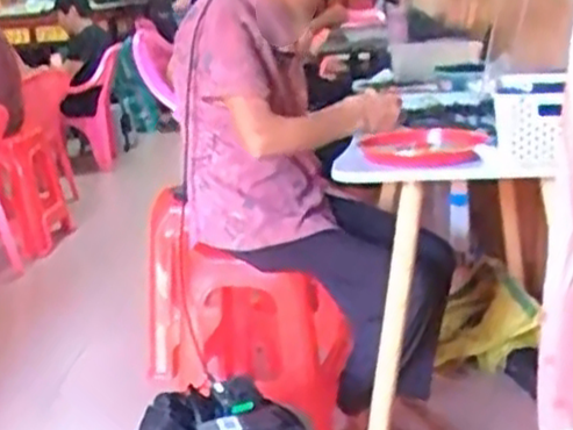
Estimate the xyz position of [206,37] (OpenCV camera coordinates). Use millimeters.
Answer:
(-160, -354, 1631)

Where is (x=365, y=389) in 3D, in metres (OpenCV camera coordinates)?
(0.179, 0.396, 1.859)

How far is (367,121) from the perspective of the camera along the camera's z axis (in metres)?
1.684

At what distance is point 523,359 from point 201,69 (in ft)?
4.068

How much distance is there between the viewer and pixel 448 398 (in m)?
2.092

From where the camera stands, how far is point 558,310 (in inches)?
52.98

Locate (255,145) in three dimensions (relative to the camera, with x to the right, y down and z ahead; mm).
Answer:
(-56, -123, 1460)

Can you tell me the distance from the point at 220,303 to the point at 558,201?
0.992 m

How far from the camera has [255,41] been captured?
1610 millimetres

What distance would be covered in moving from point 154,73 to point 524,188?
110.8 centimetres

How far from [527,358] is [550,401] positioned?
931 mm

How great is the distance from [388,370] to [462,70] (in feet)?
3.583

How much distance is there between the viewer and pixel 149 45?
8.257 ft

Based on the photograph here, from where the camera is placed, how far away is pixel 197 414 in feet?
4.481

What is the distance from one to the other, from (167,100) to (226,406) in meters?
1.043

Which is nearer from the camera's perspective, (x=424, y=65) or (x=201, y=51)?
(x=201, y=51)

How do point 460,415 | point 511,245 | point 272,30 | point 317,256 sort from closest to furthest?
point 272,30, point 317,256, point 460,415, point 511,245

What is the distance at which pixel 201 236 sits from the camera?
1.799 metres

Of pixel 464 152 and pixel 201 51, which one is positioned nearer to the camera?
pixel 464 152

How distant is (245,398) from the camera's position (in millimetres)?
1432

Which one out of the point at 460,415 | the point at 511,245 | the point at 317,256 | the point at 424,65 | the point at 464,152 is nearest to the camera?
the point at 464,152

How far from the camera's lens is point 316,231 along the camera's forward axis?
178.3 centimetres

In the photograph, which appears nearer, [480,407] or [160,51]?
[480,407]
